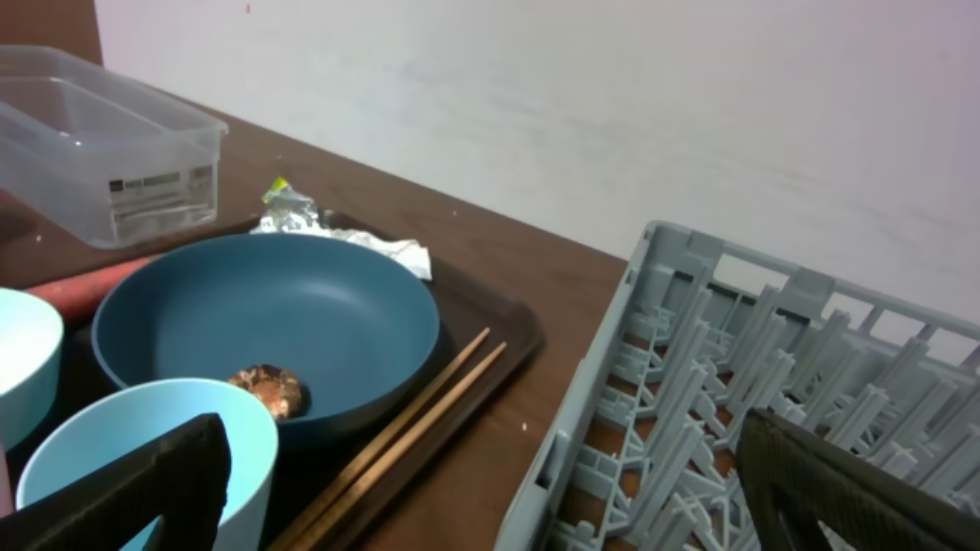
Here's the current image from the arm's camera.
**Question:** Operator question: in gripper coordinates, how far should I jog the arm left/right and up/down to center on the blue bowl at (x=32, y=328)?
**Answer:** 25.2 cm to the left, 7.0 cm down

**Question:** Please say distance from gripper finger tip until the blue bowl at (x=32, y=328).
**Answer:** 30.8 cm

